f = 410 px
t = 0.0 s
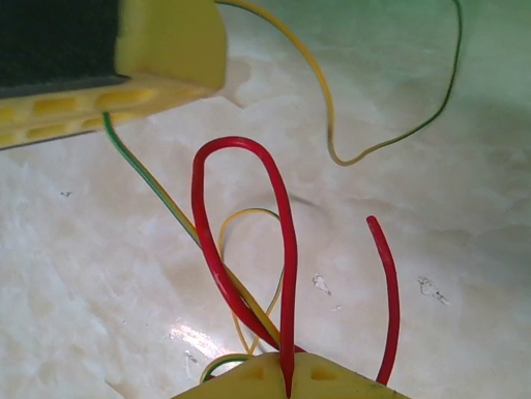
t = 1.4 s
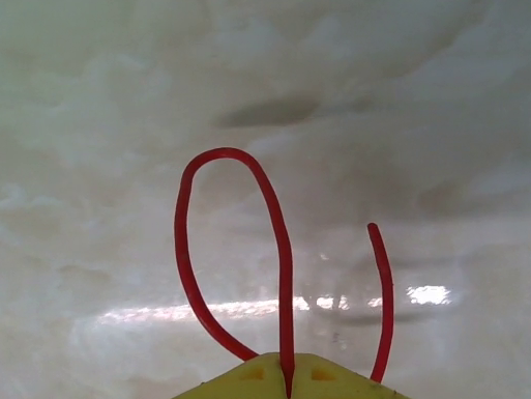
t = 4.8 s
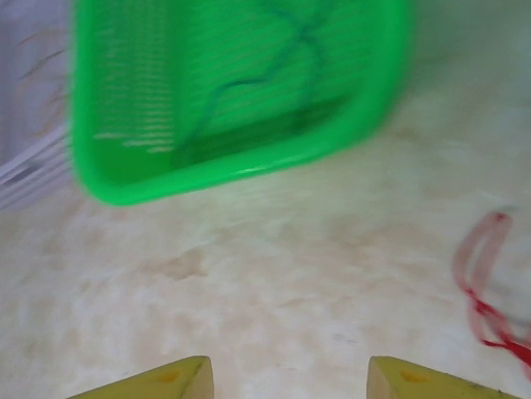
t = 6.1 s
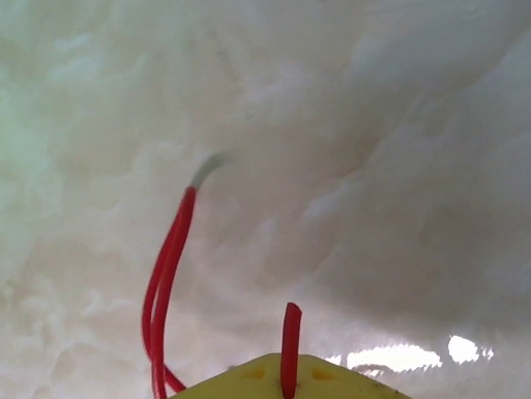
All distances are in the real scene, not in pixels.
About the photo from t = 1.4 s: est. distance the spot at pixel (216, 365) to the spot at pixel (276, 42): 111 mm
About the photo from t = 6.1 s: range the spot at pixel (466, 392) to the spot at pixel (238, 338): 63 mm
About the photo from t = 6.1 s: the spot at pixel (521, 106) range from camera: 82 mm
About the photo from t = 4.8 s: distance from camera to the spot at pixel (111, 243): 434 mm
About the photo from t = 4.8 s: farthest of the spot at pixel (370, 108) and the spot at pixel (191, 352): The spot at pixel (191, 352)
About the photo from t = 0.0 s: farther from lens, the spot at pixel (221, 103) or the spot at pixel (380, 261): The spot at pixel (221, 103)
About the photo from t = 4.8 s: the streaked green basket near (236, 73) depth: 378 mm
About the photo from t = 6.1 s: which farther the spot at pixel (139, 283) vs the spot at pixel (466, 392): The spot at pixel (139, 283)
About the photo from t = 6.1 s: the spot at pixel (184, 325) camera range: 126 mm
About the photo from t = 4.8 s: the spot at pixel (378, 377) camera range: 79 mm
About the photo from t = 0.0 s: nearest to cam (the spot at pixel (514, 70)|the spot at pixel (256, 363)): The spot at pixel (256, 363)
